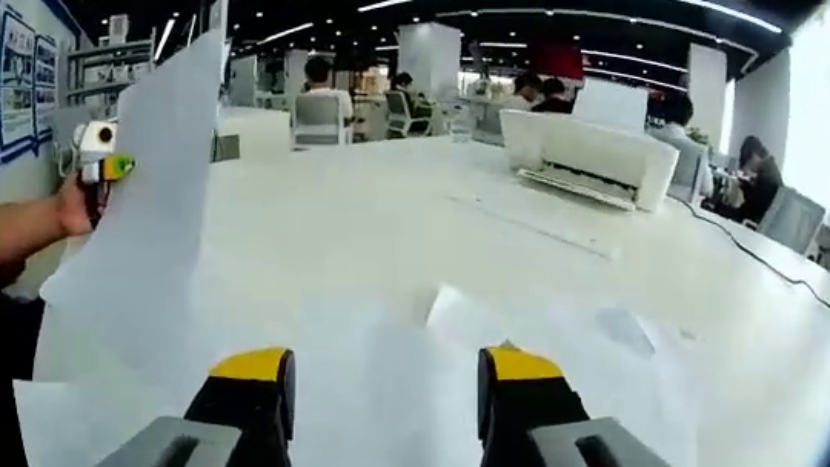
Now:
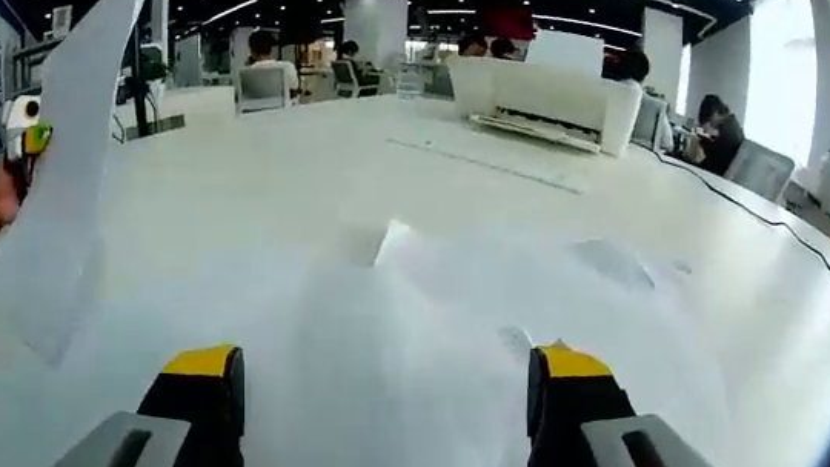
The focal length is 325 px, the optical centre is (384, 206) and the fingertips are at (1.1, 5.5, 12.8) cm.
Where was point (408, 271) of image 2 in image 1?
[455, 332]
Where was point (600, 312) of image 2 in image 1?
[606, 374]
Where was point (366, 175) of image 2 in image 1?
[421, 235]
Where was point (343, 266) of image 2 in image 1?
[398, 325]
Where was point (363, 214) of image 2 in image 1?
[415, 274]
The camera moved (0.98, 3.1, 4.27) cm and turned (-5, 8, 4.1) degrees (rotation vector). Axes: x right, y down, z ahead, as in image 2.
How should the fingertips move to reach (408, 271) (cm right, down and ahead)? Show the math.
Same point in image 1: (455, 332)
Lens distortion: too large to triangulate
Estimated depth: about 19.4 cm
Right of the camera = (x - centre x) * depth / focal length = (408 - 384) * 19.4 / 325 = 1.4 cm
Down from the camera = (y - centre y) * depth / focal length = (271 - 206) * 19.4 / 325 = 3.9 cm
Offset = (right, down, depth) - fingertips = (1.4, 3.9, 19.4) - (1.1, 5.5, 12.8) = (0.3, -1.6, 6.6) cm
Between the fingers? no
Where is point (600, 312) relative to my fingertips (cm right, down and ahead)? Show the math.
Same point in image 1: (606, 374)
Lens distortion: too large to triangulate
Estimated depth: about 15.2 cm
Right of the camera: about 12.6 cm
Down from the camera: about 6.2 cm
Offset = (right, down, depth) - fingertips = (12.6, 6.2, 15.2) - (1.1, 5.5, 12.8) = (11.5, 0.7, 2.4) cm
Between the fingers? no
